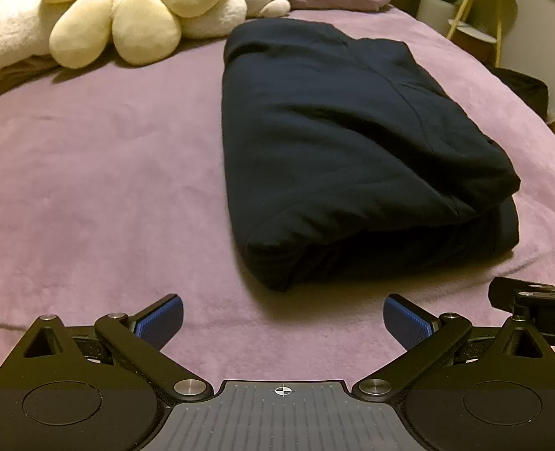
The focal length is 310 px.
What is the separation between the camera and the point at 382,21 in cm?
69.8

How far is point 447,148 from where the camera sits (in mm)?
193

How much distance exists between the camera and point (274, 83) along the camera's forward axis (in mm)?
256

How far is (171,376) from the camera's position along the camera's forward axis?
0.066 metres

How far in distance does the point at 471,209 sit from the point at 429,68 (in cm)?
46.8

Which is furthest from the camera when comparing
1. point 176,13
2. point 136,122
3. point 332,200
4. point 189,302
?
point 176,13

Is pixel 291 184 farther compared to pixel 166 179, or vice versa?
pixel 166 179

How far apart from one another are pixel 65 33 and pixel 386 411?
2.609 feet

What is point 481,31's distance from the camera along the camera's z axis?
1507mm

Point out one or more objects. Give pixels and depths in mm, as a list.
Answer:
- dark navy garment (348, 141): 209 mm
- purple blanket (84, 195): 305 mm

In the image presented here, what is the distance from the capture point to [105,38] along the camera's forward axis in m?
0.529

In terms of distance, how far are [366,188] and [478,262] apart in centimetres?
15.0

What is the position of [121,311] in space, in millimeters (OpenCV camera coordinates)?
(-126, 70, 222)

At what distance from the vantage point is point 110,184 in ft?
1.037

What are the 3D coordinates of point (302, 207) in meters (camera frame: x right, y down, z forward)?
(0.015, -0.011, 0.188)

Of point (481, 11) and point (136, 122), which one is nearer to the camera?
point (136, 122)

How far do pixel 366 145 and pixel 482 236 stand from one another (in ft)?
0.424

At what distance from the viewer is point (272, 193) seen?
0.673ft
